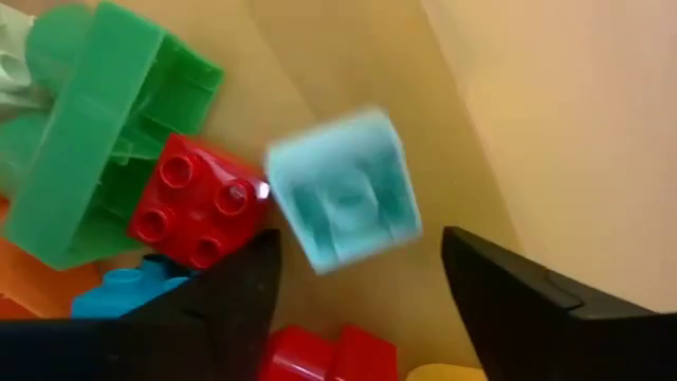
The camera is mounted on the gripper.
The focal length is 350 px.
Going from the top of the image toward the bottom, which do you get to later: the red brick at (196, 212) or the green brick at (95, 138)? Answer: the red brick
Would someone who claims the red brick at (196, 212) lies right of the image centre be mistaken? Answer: yes
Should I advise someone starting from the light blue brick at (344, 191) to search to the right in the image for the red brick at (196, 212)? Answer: no
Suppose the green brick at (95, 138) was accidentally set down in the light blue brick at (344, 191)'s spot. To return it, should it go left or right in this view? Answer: left
